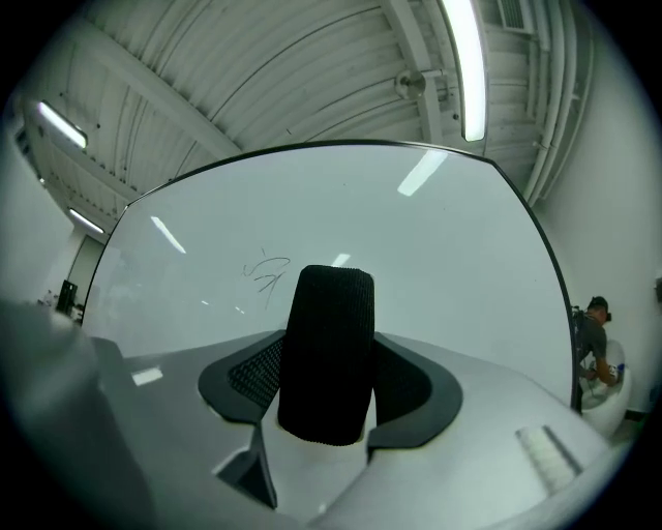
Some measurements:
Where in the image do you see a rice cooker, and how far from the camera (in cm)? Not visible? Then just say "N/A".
N/A

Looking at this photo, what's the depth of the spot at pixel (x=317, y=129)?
Its depth is about 102.7 cm.

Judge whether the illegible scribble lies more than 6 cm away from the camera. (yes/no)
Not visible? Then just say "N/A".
yes

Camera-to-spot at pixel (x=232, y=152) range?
Estimated at 111.9 cm.

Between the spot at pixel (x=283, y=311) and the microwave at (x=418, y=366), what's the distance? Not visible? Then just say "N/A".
N/A

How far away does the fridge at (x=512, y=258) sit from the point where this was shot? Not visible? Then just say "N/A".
N/A

